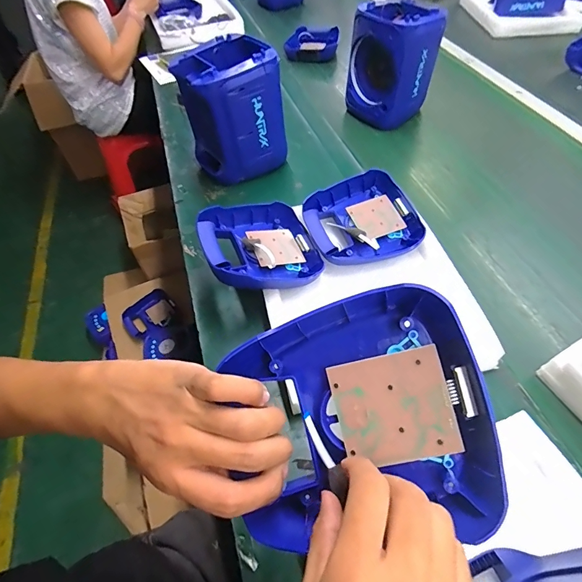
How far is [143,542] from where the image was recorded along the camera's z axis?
51.5 cm

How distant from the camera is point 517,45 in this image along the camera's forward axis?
1369 mm

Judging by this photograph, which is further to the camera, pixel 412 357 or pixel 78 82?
pixel 78 82

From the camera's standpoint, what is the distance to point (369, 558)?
0.18 meters

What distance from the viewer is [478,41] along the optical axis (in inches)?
55.31

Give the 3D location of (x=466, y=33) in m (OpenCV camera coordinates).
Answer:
(0.673, -0.988, 1.427)

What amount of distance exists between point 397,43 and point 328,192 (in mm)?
409

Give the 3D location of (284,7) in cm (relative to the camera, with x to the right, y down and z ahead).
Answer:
(-2.7, -119.3, 156.5)

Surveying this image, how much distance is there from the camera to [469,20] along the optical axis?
1.40 metres

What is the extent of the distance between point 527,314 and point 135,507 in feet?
3.58

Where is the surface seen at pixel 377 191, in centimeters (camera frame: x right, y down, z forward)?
(15.5, -17.9, 67.0)

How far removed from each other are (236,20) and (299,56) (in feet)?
1.12

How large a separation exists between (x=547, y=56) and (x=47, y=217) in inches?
86.56

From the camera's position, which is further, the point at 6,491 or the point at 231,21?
the point at 231,21

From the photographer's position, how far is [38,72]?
1.73m

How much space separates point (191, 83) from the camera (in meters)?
0.65

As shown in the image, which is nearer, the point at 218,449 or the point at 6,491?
the point at 218,449

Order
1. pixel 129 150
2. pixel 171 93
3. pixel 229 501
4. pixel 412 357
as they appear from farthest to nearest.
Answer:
pixel 129 150 → pixel 171 93 → pixel 412 357 → pixel 229 501

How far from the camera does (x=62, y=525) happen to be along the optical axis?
3.601ft

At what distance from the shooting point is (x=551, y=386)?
1.619 ft

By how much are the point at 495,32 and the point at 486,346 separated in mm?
1389

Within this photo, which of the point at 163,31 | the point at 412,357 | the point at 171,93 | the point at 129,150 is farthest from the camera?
the point at 129,150

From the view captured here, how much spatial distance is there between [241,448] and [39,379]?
186 mm
